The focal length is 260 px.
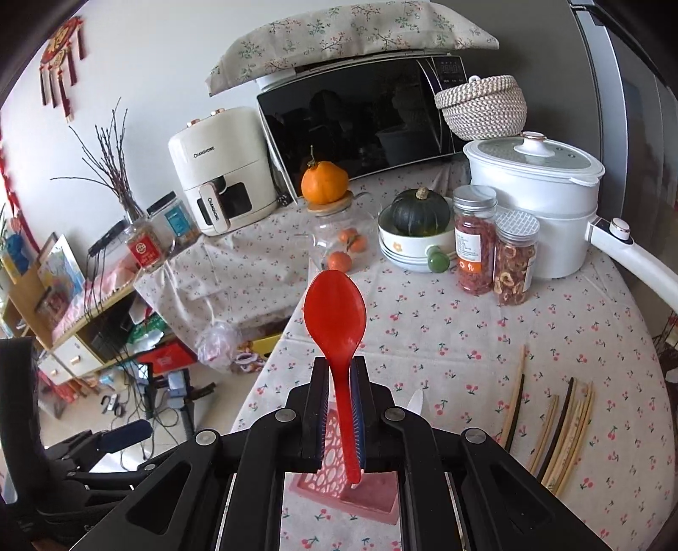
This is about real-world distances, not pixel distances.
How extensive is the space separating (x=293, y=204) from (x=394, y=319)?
39.9 cm

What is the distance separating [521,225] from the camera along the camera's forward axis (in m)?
0.242

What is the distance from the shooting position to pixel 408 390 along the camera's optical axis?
0.274m

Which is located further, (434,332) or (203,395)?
(203,395)

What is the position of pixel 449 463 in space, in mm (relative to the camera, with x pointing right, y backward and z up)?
(33, -63, -51)

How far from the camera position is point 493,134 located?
309mm

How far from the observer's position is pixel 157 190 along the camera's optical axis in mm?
670

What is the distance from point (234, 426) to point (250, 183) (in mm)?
496

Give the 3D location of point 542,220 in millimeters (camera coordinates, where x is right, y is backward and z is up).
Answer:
(249, -243, 97)

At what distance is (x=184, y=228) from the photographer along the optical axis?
0.573m

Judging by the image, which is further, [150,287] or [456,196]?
[150,287]

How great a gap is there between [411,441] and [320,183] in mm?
386

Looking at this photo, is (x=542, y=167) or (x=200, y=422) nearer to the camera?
(x=542, y=167)

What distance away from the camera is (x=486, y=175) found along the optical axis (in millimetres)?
279

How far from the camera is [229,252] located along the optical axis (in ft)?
1.919

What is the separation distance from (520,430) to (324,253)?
0.403m

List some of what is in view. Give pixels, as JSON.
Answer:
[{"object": "red spoon", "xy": [335, 313]}]

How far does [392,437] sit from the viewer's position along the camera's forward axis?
0.241 feet
